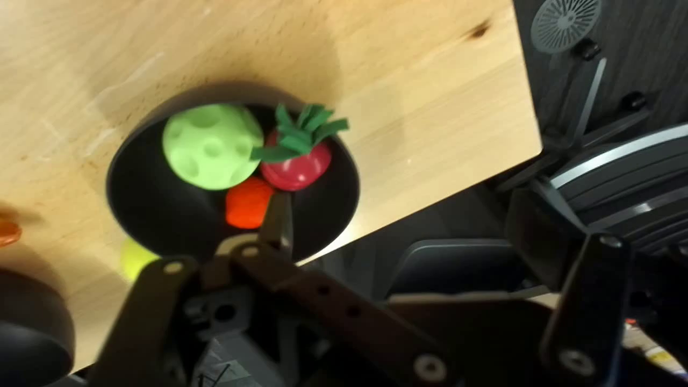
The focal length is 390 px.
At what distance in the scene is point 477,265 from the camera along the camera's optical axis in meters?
1.365

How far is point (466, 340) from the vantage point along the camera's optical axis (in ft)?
0.267

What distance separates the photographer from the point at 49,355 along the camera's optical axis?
427 mm

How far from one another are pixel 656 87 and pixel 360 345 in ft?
6.207

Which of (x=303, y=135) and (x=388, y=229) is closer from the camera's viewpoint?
(x=303, y=135)

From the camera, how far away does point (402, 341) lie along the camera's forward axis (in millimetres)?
73

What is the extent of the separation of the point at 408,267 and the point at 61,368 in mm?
1026

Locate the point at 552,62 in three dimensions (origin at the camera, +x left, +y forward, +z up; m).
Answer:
(-0.702, 1.338, 0.453)

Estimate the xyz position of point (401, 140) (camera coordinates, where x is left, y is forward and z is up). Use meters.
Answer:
(-0.049, 0.349, 0.049)

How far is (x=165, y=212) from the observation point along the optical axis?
31.5cm

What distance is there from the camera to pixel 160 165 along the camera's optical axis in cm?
30.3

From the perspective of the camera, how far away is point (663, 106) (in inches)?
61.63

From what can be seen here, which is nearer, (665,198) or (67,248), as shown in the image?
(67,248)

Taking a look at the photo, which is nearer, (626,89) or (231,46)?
(231,46)

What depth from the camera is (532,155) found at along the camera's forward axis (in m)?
0.391

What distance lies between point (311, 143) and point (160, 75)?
12.1 centimetres

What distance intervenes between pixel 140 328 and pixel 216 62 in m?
0.229

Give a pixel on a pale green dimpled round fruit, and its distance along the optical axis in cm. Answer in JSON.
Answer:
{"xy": [212, 145], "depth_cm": 24.8}
